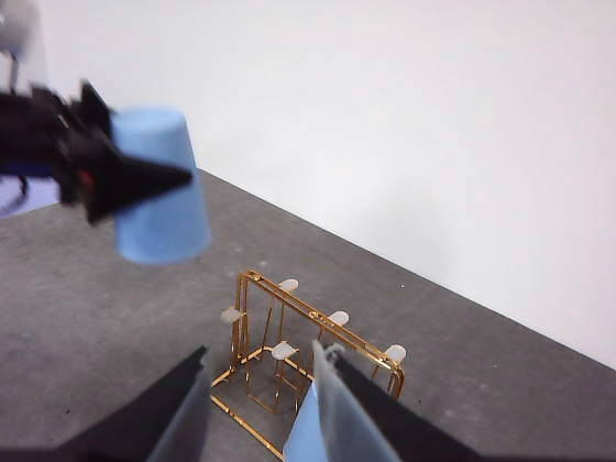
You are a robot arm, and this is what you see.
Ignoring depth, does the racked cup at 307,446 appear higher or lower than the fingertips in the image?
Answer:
lower
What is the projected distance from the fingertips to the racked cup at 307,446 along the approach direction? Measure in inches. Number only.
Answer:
11.5
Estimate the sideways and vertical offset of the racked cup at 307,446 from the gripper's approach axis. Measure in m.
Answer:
0.035 to the right, then 0.279 down
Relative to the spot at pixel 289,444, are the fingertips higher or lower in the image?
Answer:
higher
